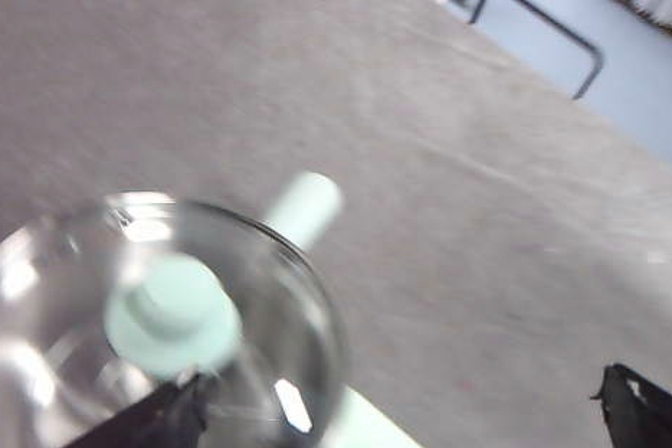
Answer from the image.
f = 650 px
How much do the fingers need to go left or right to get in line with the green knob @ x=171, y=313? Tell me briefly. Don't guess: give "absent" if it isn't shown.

8.9 centimetres left, more or less.

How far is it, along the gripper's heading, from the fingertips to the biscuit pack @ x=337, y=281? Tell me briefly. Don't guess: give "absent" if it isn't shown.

absent

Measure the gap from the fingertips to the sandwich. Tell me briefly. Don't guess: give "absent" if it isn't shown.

absent

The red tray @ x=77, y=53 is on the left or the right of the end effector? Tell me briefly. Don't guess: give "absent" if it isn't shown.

absent

